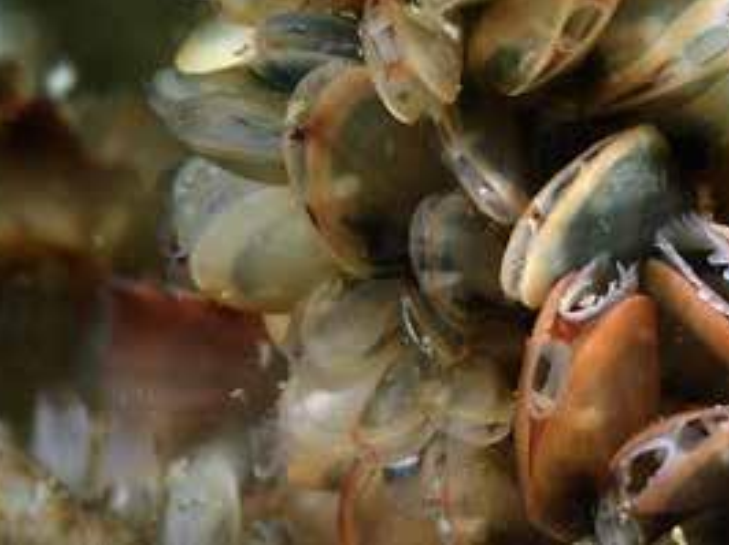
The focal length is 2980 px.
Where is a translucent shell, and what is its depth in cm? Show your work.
Location: (582, 393)
Edge pixels: (549, 532), (612, 267)
Span in pixels = sqrt((612 - 549)^2 + (532 - 267)^2) = 272 px
True span ≈ 1.5 cm
Depth = focal length * true span / span in pixels = 2980 * 1.5 / 272 = 16.4 cm
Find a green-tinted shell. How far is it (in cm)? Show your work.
Location: (357, 165)
Edge pixels: (327, 64), (390, 269)
Span in pixels = sqrt((390 - 327)^2 + (269 - 64)^2) = 214 px
True span ≈ 1.2 cm
Depth = focal length * true span / span in pixels = 2980 * 1.2 / 214 = 16.7 cm
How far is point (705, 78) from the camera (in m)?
0.166
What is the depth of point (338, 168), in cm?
16.9
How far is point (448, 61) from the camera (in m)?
0.164
